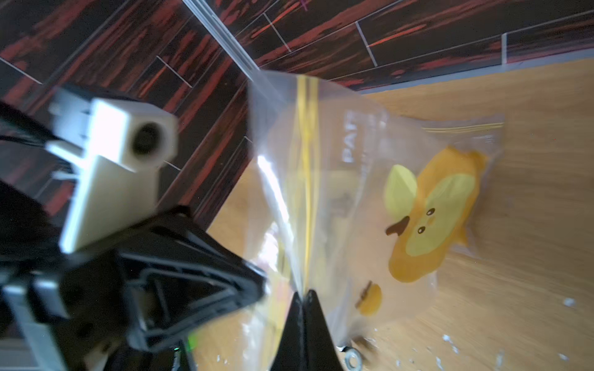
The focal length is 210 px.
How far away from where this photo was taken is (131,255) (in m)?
0.110

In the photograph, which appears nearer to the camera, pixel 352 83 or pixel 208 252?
pixel 208 252

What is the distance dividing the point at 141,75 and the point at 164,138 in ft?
2.056

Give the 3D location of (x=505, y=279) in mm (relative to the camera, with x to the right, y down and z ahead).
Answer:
(219, 96, 222)

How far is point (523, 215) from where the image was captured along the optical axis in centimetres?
23.8

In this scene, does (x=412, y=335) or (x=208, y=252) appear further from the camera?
(x=412, y=335)

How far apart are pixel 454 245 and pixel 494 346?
0.098m

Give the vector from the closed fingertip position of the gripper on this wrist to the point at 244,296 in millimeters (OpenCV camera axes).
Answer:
(-34, 13, 31)

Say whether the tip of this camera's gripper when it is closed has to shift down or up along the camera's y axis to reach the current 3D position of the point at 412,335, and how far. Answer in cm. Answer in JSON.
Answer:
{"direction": "down", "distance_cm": 11.8}

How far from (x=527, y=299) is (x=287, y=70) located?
0.680 m

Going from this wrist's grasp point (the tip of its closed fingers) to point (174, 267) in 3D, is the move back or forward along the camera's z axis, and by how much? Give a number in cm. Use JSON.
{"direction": "forward", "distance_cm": 2.8}

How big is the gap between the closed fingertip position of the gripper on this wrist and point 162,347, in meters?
0.102

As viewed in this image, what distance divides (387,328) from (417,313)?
41mm

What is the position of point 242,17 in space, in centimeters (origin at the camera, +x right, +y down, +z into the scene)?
(-16.2, -42.8, 57.5)

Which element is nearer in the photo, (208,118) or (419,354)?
(419,354)

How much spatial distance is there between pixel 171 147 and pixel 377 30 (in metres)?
0.462

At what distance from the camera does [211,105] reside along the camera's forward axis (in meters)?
0.691

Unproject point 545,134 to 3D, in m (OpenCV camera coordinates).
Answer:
(0.311, -0.058, 0.263)

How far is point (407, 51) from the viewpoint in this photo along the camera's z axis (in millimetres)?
424

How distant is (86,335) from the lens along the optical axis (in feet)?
0.351

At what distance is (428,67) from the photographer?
42.8 cm

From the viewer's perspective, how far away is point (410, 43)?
1.346ft

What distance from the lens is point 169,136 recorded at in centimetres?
12.3

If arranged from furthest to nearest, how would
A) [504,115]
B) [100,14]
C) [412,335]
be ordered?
[100,14], [504,115], [412,335]

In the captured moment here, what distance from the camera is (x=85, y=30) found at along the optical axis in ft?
1.622

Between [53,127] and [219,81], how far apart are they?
2.156 ft

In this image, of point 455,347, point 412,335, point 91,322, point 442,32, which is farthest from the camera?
point 442,32
